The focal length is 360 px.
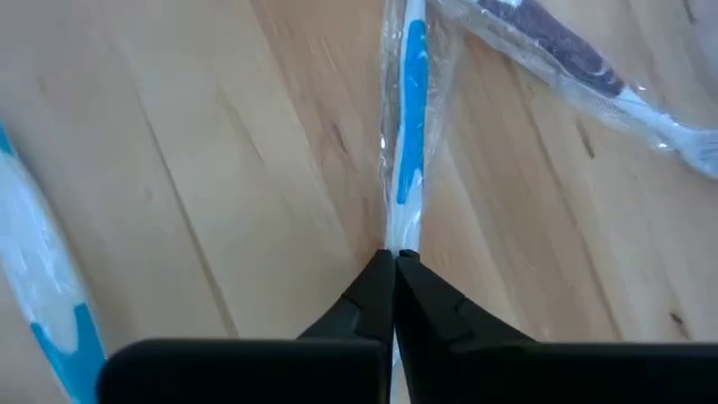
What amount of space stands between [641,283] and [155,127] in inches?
6.83

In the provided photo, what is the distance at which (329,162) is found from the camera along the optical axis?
0.119 m

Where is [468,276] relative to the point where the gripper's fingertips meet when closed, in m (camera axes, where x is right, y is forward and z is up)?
(0.026, 0.013, -0.006)

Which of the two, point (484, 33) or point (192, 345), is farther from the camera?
point (484, 33)

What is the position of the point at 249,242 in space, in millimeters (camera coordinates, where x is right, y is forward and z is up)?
(-35, 115, -12)

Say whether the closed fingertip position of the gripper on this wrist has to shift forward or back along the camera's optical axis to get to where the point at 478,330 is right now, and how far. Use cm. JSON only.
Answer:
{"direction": "back", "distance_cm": 4.8}

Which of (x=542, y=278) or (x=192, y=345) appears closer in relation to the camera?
(x=192, y=345)

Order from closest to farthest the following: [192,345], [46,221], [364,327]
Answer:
[192,345], [364,327], [46,221]

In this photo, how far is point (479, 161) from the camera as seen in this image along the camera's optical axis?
0.408ft

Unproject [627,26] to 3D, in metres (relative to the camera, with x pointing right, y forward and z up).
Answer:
(0.098, 0.132, 0.065)

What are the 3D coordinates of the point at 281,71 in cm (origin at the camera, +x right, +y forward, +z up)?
(-2.6, 11.8, 4.3)

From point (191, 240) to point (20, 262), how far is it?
0.153ft

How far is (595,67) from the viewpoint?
13.0 cm

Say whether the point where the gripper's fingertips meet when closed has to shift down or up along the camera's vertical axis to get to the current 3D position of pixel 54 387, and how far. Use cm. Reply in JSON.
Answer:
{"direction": "down", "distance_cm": 3.6}

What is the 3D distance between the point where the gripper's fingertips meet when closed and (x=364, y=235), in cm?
1.6

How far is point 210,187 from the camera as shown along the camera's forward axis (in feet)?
0.374

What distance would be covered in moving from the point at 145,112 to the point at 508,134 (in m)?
0.119

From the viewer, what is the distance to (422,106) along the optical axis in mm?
119

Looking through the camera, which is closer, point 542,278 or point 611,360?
point 611,360

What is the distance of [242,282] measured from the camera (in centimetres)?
11.4

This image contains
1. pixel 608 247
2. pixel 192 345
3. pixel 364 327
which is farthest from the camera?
pixel 608 247

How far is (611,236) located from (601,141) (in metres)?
0.034

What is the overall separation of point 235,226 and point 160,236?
22mm

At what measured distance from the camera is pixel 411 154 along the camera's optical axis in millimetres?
118

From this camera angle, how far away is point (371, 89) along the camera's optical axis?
12.1 centimetres

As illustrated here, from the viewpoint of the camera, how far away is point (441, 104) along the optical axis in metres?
0.123
